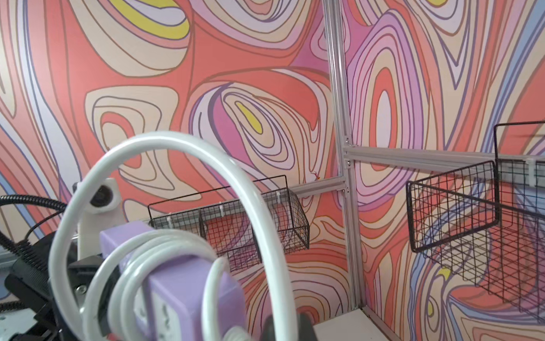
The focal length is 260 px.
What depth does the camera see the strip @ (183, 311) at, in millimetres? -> Approximately 126 mm.
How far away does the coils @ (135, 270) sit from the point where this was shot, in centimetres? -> I'd estimate 15.4 cm.
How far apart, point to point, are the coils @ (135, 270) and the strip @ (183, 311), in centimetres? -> That's roughly 4.8 cm.
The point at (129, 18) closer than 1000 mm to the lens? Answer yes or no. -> Yes
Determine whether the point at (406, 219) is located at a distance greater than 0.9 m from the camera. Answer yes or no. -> No
